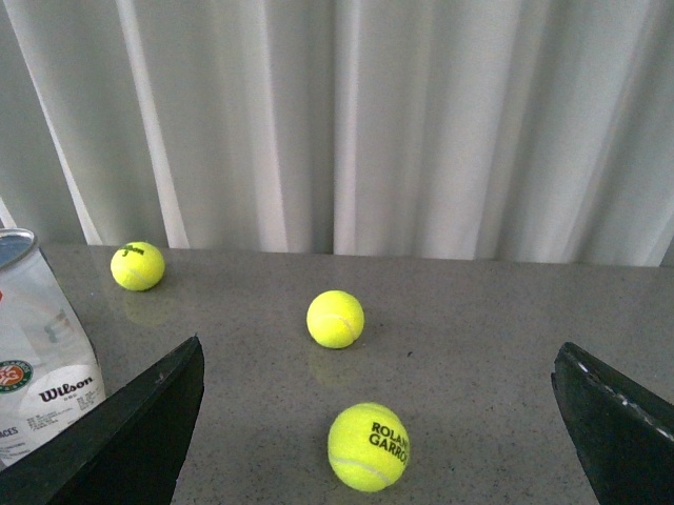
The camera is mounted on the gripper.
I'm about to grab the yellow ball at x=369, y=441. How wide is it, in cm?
6.4 centimeters.
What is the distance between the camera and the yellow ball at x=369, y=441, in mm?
316 millimeters.
